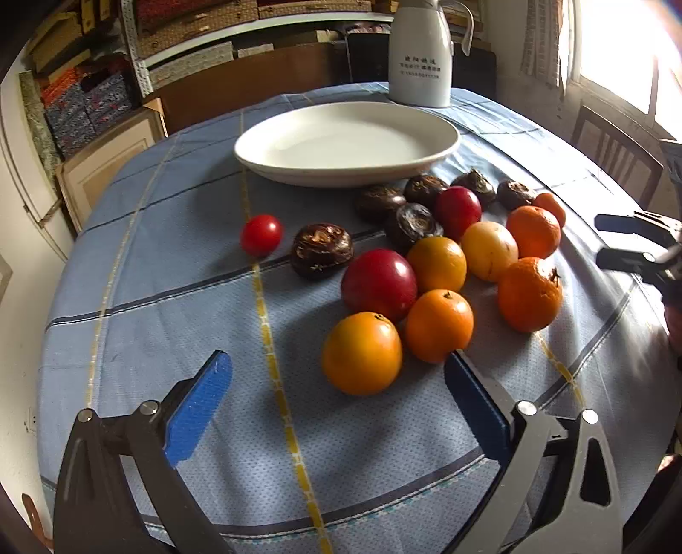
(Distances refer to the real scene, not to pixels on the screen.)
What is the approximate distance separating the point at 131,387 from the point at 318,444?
130mm

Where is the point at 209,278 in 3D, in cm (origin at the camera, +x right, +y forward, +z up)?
(-9.5, 18.0, 0.2)

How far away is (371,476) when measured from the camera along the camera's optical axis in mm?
97

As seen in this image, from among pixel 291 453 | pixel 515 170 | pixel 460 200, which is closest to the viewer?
pixel 291 453

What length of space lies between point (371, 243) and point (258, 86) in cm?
114.1

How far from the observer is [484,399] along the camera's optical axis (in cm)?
7.2

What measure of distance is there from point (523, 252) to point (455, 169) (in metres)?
0.142

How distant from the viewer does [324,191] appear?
0.235 m

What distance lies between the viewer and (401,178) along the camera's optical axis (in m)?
0.202

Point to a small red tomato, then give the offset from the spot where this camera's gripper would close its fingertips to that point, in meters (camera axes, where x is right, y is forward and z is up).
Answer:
(261, 235), offset (-0.053, 0.046, 0.067)

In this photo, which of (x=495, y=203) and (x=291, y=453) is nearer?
(x=291, y=453)

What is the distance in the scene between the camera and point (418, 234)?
166mm

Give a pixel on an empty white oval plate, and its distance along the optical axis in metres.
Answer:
[347,143], 0.291 metres

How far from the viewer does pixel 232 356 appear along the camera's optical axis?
14.1 centimetres

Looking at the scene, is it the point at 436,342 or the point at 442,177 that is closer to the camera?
the point at 436,342

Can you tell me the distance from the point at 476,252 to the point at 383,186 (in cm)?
8.9

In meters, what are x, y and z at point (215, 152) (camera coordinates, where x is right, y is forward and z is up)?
(-0.189, 0.340, 0.197)

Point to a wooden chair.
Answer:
(614, 145)

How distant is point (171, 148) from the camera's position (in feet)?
1.322

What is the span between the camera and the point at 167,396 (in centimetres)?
6.9
